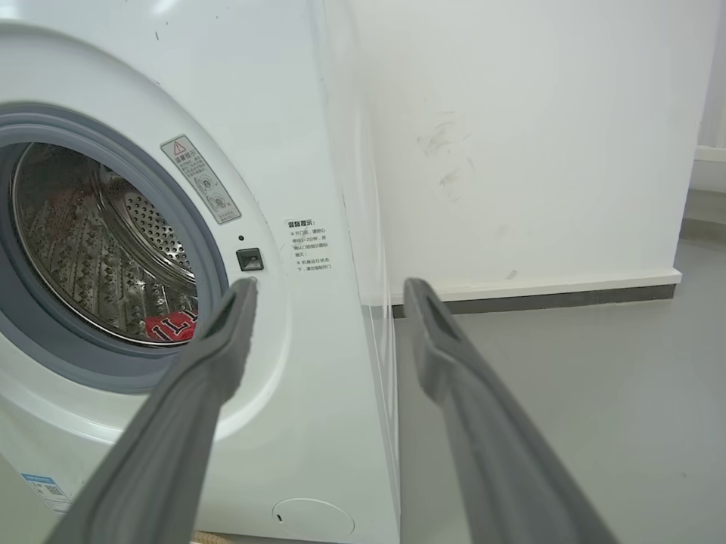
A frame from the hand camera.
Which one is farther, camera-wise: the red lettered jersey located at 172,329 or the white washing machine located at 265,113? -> the red lettered jersey
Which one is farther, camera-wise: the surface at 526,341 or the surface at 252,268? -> the surface at 526,341
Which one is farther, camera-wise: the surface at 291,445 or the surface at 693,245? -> the surface at 693,245
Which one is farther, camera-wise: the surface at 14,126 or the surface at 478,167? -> the surface at 478,167
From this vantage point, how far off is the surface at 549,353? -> roughly 0.854 meters
